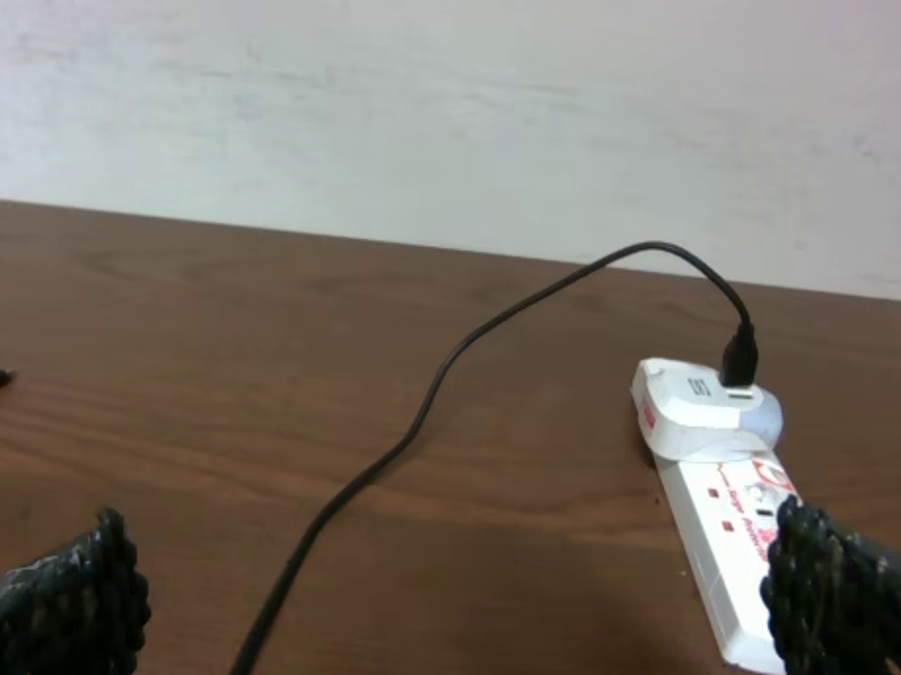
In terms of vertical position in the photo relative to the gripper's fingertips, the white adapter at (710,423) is further up.
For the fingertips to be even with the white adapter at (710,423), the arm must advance 8.2 inches.
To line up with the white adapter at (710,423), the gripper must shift right.
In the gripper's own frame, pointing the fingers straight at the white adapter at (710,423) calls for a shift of 5.3 inches to the right and 3.9 inches down.
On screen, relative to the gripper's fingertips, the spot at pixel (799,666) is lower.
